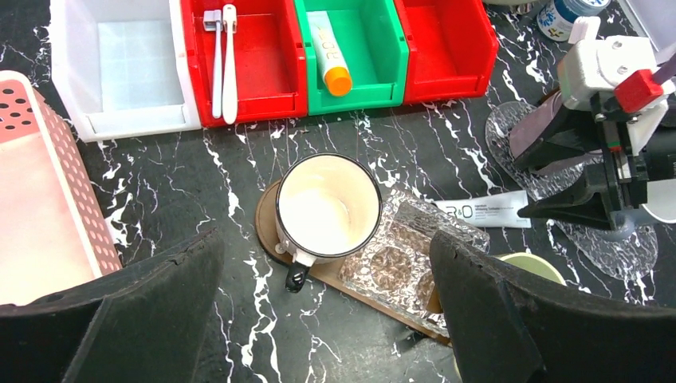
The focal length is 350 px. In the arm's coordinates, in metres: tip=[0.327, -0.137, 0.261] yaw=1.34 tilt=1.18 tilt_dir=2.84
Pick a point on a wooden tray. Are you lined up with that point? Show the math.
Wooden tray: pixel (267, 219)
Spot straight below the gripper: (299, 265)
Offset right in the image ≈ -0.028 m
Offset up in the image ≈ 0.055 m
Image right, in the arm's axes = (cos(yaw), sin(yaw)) = (cos(1.34), sin(1.34)) = (0.229, 0.973)
Image up, in the arm's axes = (-sin(yaw), cos(yaw)) = (-0.973, 0.229)
Move = offset right × image right + offset up × image up = -0.028 × (0.229, 0.973) + 0.055 × (-0.973, 0.229) = (-0.060, -0.015) m
Goal = tip + move = (0.327, -0.137) + (-0.060, -0.015) = (0.267, -0.152) m
Distance to move = √((-0.060)² + (-0.015)²) = 0.062 m
Lined up (within 0.02 m)? 0.062 ≥ 0.02, so no
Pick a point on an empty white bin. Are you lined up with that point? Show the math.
Empty white bin: pixel (119, 64)
Spot straight below the gripper: (299, 265)
Offset right in the image ≈ -0.214 m
Offset up in the image ≈ 0.243 m
Image right, in the arm's axes = (cos(yaw), sin(yaw)) = (cos(1.34), sin(1.34)) = (0.229, 0.973)
Image up, in the arm's axes = (-sin(yaw), cos(yaw)) = (-0.973, 0.229)
Move = offset right × image right + offset up × image up = -0.214 × (0.229, 0.973) + 0.243 × (-0.973, 0.229) = (-0.285, -0.153) m
Goal = tip + move = (0.327, -0.137) + (-0.285, -0.153) = (0.042, -0.290) m
Distance to move = √((-0.285)² + (-0.153)²) = 0.323 m
Lined up (within 0.02 m)? 0.323 ≥ 0.02, so no
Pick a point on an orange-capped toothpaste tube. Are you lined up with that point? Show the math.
Orange-capped toothpaste tube: pixel (332, 52)
Spot straight below the gripper: (299, 265)
Offset right in the image ≈ 0.034 m
Offset up in the image ≈ 0.244 m
Image right, in the arm's axes = (cos(yaw), sin(yaw)) = (cos(1.34), sin(1.34)) = (0.229, 0.973)
Image up, in the arm's axes = (-sin(yaw), cos(yaw)) = (-0.973, 0.229)
Move = offset right × image right + offset up × image up = 0.034 × (0.229, 0.973) + 0.244 × (-0.973, 0.229) = (-0.230, 0.089) m
Goal = tip + move = (0.327, -0.137) + (-0.230, 0.089) = (0.097, -0.048) m
Distance to move = √((-0.230)² + 0.089²) = 0.247 m
Lined up (within 0.02 m)? 0.247 ≥ 0.02, so no
